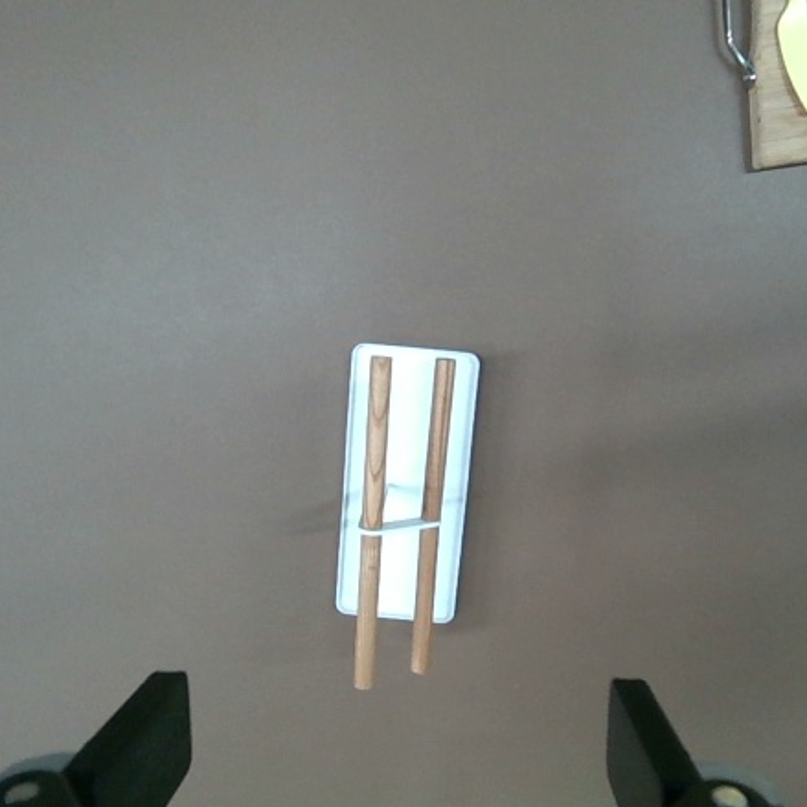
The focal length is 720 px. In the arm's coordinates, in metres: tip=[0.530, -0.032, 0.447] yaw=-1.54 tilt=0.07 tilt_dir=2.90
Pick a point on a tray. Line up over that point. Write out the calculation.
Tray: at (407, 442)
Where the gripper would land: (440, 458)
Error right in the picture ≈ -0.029 m
Error up in the picture ≈ 0.002 m
Picture right, in the arm's axes = (cos(yaw), sin(yaw)) = (cos(-1.54), sin(-1.54)) = (0.031, -1.000)
Picture up, in the arm's axes = (-sin(yaw), cos(yaw)) = (1.000, 0.031)
Move = error right × picture right + error up × picture up = -0.029 × (0.031, -1.000) + 0.002 × (1.000, 0.031) = (0.001, 0.029) m
Target = tip + move = (0.530, -0.032) + (0.001, 0.029) = (0.531, -0.003) m
Length of the move = √(0.001² + 0.029²) = 0.029 m
Lined up to begin with (within 0.02 m)? 0.029 ≥ 0.02, so no
